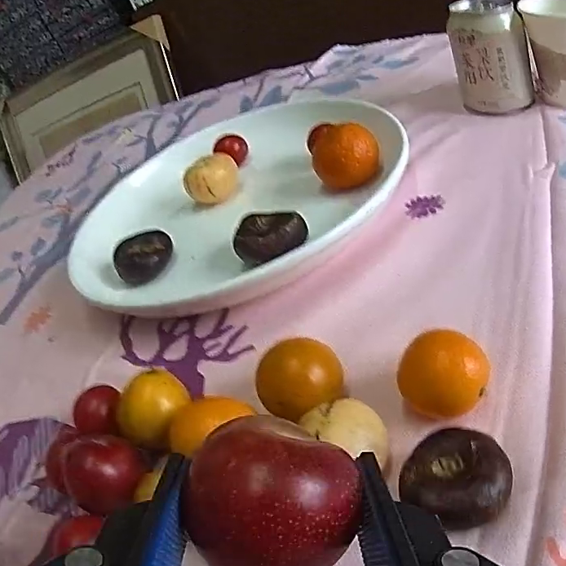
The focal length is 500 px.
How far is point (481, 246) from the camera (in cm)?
25.7
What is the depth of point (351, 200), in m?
0.32
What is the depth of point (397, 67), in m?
0.47
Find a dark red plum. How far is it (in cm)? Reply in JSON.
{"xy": [271, 502], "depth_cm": 9.7}
